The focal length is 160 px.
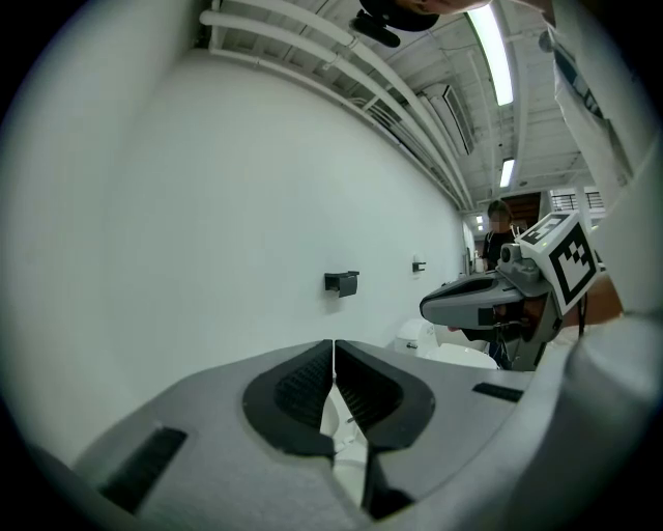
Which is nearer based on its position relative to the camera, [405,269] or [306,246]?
[306,246]

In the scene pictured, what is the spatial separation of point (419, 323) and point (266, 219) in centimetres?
123.7

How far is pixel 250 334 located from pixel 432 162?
9.604ft

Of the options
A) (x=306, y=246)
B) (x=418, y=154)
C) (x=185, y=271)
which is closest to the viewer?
(x=185, y=271)

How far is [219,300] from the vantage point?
0.55 metres

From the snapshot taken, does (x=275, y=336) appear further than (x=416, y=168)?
No

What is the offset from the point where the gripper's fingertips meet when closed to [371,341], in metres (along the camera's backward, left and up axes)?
(-0.985, -0.309, -0.529)

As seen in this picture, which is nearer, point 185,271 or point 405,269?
point 185,271

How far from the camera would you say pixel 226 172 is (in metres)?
0.57

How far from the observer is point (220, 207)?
0.56 metres

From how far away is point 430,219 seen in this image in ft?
6.48

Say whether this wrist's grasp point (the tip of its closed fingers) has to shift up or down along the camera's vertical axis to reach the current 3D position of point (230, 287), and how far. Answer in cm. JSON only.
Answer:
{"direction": "down", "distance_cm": 4.2}

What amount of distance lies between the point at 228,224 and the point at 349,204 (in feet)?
2.41

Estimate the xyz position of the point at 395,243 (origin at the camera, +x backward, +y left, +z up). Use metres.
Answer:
(-1.320, -0.583, 0.192)

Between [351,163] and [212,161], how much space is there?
904mm

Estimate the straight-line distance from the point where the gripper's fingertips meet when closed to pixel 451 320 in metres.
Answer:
0.11

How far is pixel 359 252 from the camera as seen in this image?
1040mm

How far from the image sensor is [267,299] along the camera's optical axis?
675mm

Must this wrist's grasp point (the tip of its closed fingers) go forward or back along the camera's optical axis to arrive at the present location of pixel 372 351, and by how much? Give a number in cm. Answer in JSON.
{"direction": "back", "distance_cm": 1.8}

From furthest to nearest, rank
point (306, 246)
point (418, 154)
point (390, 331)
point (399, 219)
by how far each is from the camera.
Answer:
point (418, 154)
point (399, 219)
point (390, 331)
point (306, 246)

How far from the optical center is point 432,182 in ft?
7.41

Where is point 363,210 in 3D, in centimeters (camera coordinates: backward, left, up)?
(-107.9, -24.2, 39.5)

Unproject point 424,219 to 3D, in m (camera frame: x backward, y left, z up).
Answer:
(-1.811, -1.229, 0.590)

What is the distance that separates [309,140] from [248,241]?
2.429 ft

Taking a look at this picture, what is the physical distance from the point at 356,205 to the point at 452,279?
9.417 feet

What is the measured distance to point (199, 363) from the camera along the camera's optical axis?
0.47 m

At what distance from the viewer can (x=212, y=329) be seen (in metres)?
0.53
